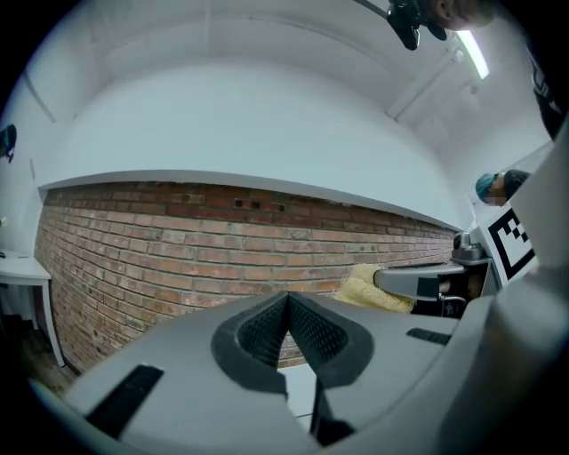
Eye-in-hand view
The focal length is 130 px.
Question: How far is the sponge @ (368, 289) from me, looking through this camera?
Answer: roughly 5.6 inches

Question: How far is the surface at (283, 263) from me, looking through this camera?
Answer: roughly 21.4 inches

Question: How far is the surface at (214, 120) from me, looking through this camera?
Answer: roughly 19.0 inches

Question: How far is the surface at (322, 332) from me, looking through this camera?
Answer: roughly 2.5 inches

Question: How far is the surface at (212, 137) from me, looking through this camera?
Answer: roughly 18.0 inches

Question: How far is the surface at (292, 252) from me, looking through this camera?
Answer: roughly 22.3 inches

